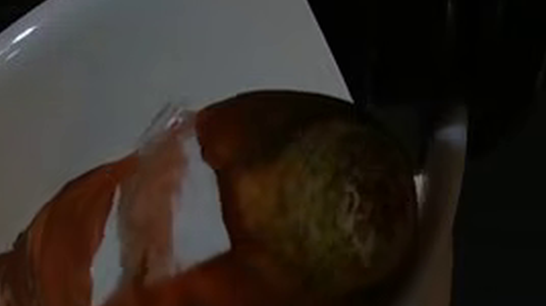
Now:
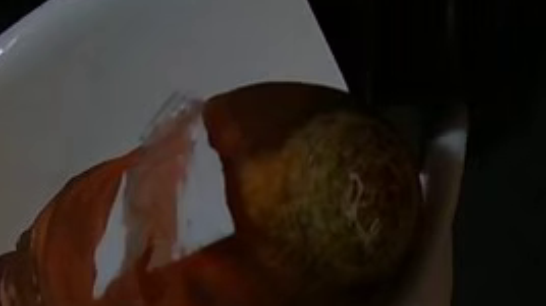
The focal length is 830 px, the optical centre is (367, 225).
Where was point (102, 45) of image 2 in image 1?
moved
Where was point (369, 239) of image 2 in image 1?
moved
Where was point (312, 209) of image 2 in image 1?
moved
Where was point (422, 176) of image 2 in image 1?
on the gripper
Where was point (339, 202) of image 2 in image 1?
moved
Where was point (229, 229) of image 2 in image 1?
moved
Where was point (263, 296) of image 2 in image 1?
on the gripper
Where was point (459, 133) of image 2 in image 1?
on the gripper
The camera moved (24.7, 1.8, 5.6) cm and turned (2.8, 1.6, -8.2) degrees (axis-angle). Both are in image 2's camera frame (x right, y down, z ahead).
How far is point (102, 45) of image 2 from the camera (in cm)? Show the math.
In image 1: it moved, so can't triangulate
Estimated depth: about 17.9 cm
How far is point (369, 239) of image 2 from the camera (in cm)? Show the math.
In image 1: it moved, so can't triangulate
Estimated depth: about 9.1 cm
